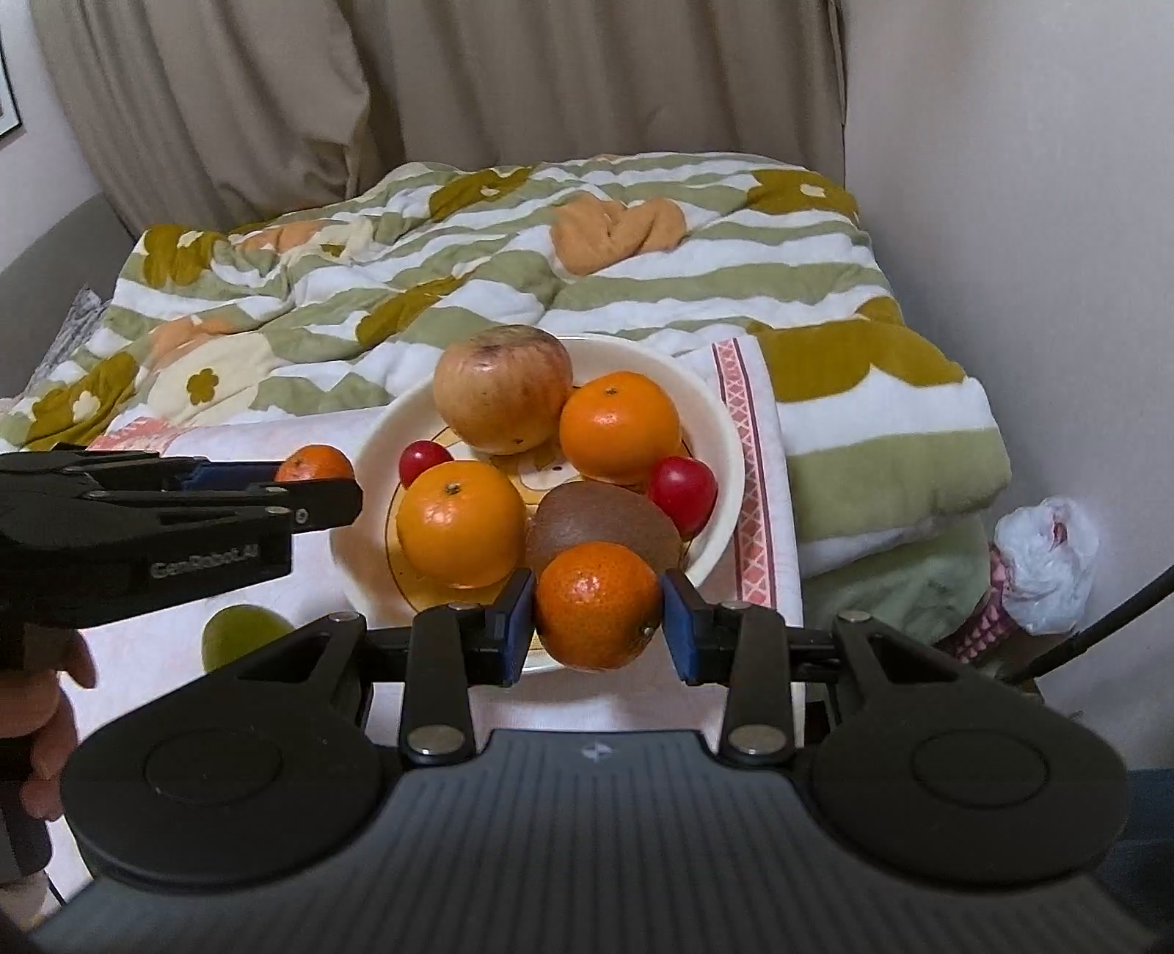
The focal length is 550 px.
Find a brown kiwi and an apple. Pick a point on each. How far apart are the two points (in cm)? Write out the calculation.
Brown kiwi: at (585, 511), depth ≈ 22.0 cm
Apple: at (682, 485), depth ≈ 23.5 cm
Difference in the image plane ≈ 4.3 cm
Depth difference = 23.5 - 22.0 = 1.5 cm
Distance = sqrt(difference in the image plane^2 + depth difference^2) = sqrt(4.3^2 + 1.5^2) = 4.6 cm
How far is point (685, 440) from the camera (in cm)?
27.6
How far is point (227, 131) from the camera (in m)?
1.03
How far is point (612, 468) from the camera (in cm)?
25.2
